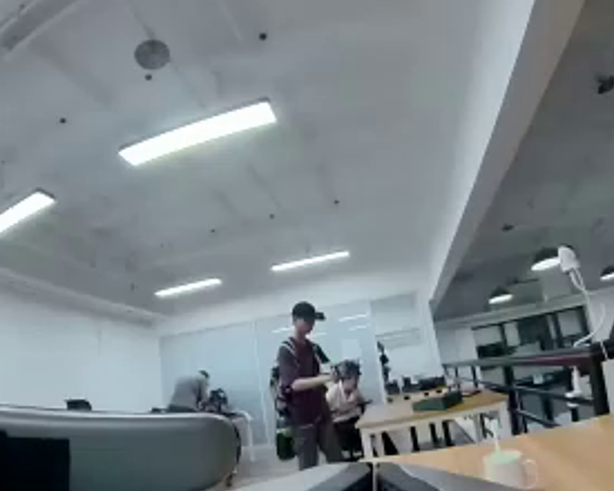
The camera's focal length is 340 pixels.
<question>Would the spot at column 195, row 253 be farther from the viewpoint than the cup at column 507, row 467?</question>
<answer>yep</answer>
